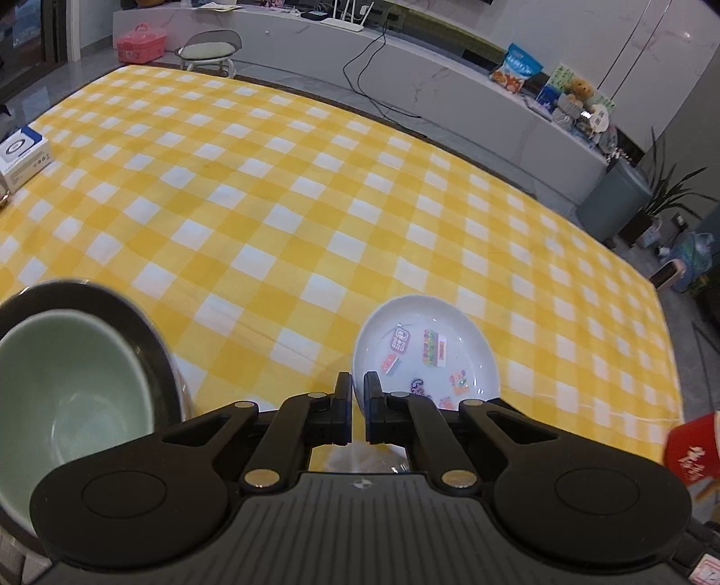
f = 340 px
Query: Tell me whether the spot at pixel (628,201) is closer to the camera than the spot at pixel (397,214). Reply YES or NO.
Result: NO.
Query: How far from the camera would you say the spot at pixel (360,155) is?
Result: Close to 38.0cm.
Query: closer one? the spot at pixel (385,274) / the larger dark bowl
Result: Going with the larger dark bowl.
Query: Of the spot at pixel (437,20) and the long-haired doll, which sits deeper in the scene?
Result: This image doesn't seem to have a long-haired doll in it.
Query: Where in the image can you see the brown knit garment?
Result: I don't see a brown knit garment.
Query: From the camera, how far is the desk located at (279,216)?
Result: Depth: 29.1cm.
